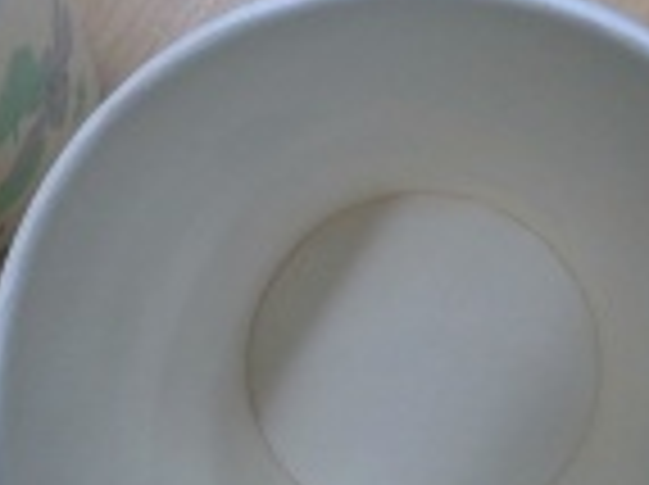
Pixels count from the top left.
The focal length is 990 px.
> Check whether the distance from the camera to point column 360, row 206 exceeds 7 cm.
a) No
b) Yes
b
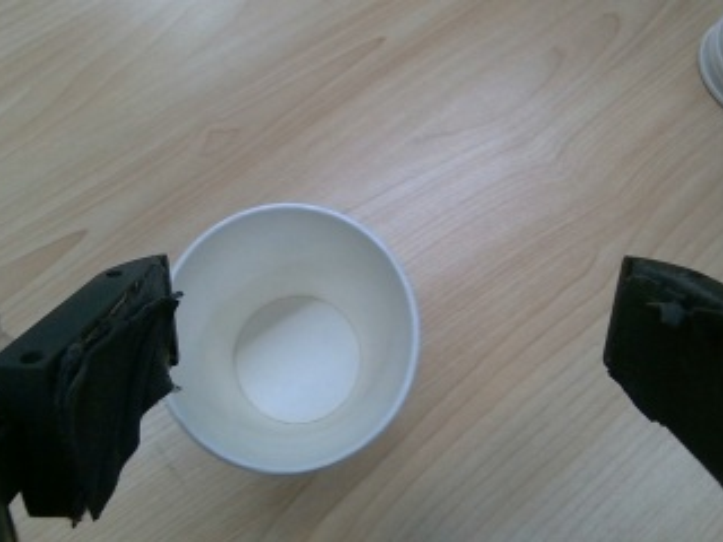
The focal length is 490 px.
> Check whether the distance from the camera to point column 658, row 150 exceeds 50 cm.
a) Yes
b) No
b
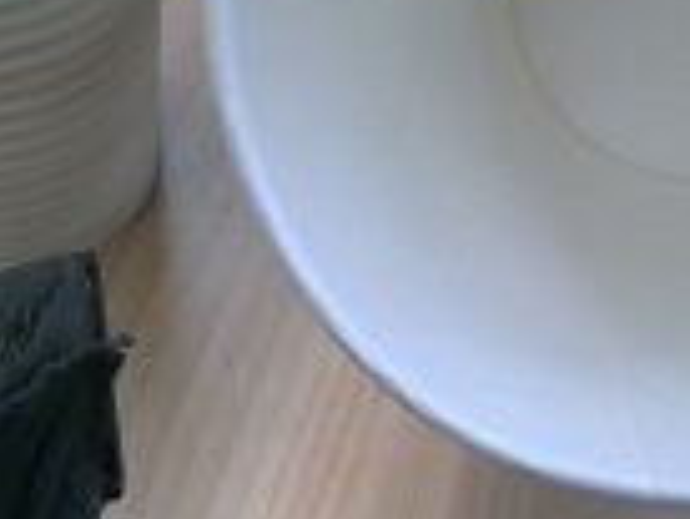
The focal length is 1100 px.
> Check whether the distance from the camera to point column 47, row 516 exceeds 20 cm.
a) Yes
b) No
b
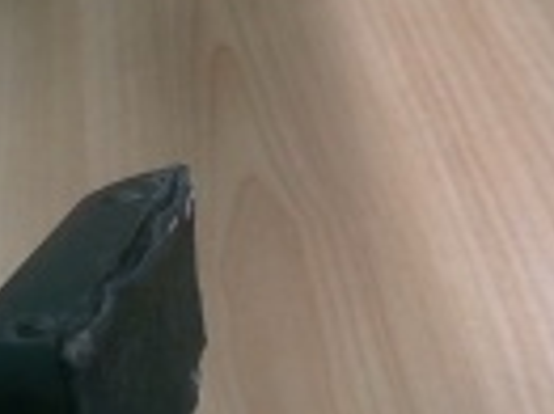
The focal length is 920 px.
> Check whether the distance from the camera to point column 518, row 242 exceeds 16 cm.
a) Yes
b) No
a
